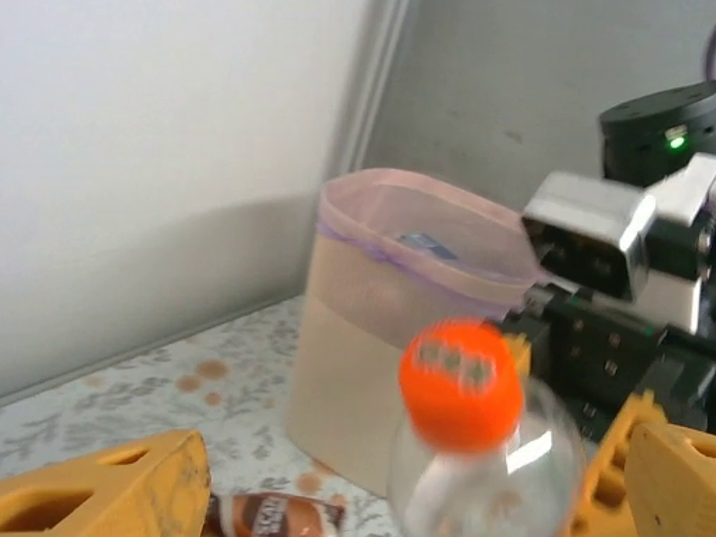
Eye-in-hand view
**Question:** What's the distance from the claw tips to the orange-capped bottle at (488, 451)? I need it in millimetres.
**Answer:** Roughly 58 mm

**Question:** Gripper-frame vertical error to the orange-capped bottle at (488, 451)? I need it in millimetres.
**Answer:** 39 mm down

